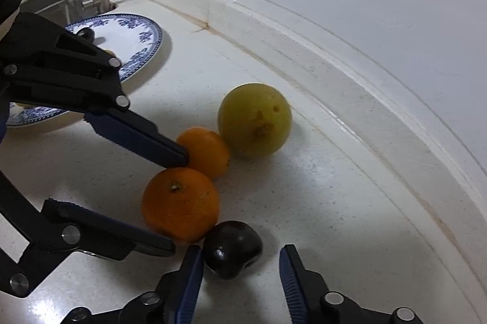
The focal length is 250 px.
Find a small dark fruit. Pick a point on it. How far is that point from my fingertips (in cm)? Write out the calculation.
Where the fingertips would meet: at (243, 253), depth: about 12.9 cm
Small dark fruit: at (232, 246), depth: about 11.1 cm
Forward = object depth - fingertip depth = 11.1 - 12.9 = -1.8 cm
Right of the fingertips: about -0.5 cm
Down from the fingertips: about -0.8 cm
Total distance = sqrt(forward^2 + right^2 + down^2) = sqrt((-1.8)^2 + (-0.5)^2 + (-0.8)^2) = 2.0 cm
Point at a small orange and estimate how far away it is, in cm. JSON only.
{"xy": [180, 201], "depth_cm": 11.2}
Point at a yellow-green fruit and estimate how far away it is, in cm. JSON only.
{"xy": [254, 115], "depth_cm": 13.5}
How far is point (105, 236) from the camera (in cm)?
8.5
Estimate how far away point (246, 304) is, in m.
0.12
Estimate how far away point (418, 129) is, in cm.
15.3
